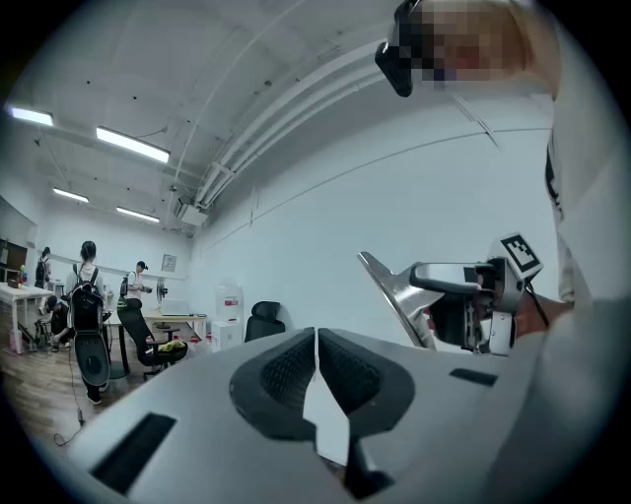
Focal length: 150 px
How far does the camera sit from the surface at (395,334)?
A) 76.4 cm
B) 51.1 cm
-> A
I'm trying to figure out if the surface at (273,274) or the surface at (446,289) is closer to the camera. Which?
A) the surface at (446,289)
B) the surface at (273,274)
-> A
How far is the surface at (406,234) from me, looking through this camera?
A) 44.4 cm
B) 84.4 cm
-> B
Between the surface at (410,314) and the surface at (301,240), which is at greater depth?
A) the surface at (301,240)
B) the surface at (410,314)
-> A
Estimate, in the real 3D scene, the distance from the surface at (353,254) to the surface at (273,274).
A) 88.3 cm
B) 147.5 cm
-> A
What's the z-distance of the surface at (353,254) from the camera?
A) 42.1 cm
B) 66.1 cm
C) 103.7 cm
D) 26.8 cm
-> C
